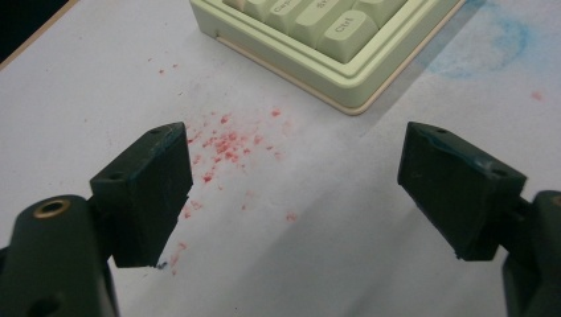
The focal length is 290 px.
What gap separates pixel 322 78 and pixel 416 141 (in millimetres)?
55

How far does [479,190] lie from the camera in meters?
0.07

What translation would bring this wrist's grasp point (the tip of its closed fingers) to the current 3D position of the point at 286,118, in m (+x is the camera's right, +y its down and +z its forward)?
(-0.002, -0.017, 0.044)

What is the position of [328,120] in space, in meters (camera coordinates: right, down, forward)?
(0.023, -0.019, 0.141)

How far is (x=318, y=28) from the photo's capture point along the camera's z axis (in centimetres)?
13.1

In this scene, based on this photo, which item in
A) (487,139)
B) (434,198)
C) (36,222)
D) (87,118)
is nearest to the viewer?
(36,222)

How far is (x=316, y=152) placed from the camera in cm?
13.6

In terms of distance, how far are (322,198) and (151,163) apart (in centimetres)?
7.3

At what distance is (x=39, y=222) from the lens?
6.3 cm

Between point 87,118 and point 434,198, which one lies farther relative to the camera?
point 87,118

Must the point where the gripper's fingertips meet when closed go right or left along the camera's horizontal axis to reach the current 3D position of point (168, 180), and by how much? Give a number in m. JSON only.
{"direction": "left", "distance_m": 0.039}

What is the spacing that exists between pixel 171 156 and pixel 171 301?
0.08 m

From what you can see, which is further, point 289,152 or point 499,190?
point 289,152

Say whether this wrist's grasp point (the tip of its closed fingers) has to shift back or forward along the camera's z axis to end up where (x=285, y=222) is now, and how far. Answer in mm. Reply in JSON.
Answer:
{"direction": "forward", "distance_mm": 19}

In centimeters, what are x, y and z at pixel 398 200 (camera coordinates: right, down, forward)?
(4.7, 1.6, 11.4)

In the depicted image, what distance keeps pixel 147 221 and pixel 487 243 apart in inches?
3.47

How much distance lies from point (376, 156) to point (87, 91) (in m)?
0.24

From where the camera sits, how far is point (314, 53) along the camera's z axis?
13.2 cm

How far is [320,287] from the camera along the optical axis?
110 millimetres

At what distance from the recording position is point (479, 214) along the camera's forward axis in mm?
70

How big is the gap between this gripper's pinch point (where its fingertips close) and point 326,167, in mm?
30

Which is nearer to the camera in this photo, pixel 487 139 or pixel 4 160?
pixel 487 139

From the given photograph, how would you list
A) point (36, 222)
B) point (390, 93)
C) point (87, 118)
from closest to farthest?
point (36, 222)
point (390, 93)
point (87, 118)

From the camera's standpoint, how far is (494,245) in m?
0.07

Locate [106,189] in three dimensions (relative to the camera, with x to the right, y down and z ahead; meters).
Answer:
(-0.042, 0.007, 0.068)

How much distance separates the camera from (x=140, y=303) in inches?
5.29

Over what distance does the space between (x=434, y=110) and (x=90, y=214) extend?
0.13 meters
